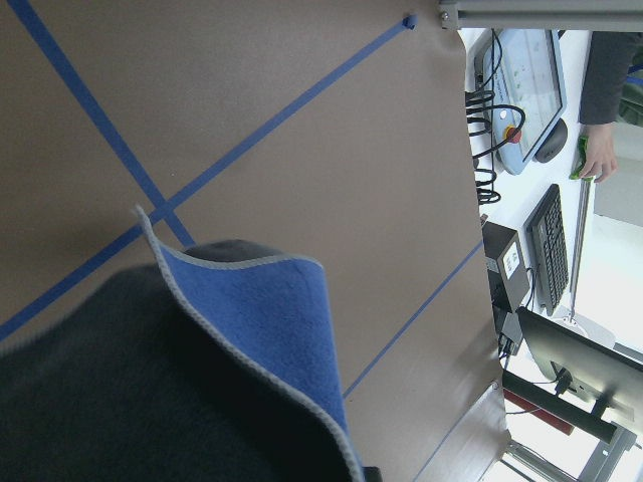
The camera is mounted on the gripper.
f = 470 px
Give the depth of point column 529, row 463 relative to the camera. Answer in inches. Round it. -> 50
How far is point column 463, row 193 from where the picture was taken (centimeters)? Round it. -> 69
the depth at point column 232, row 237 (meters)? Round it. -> 0.43
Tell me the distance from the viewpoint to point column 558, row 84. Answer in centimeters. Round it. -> 95
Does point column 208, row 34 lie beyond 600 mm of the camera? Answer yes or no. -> No.
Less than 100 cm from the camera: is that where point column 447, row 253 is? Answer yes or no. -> Yes.
